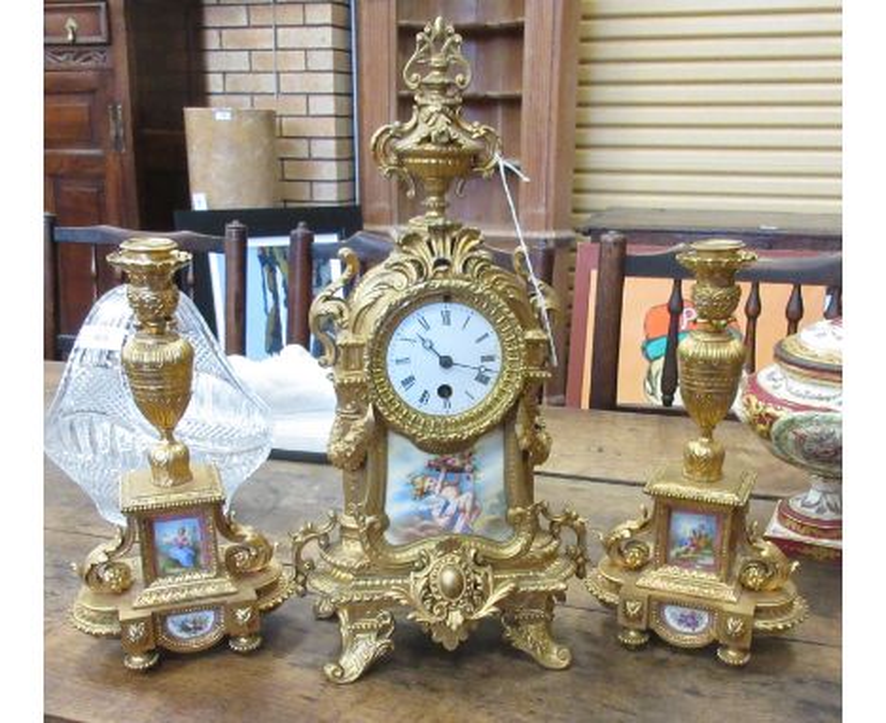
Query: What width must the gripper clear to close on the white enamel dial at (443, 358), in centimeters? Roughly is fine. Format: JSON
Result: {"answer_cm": 8}
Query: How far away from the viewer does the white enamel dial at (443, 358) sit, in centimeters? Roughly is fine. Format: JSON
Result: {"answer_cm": 94}
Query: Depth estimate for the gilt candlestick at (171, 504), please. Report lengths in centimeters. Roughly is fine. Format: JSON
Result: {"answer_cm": 96}
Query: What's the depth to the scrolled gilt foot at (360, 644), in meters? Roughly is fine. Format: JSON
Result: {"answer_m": 0.96}
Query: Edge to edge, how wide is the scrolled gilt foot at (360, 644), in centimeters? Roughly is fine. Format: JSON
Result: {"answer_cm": 4}
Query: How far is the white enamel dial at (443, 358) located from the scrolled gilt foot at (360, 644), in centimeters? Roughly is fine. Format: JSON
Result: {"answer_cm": 21}
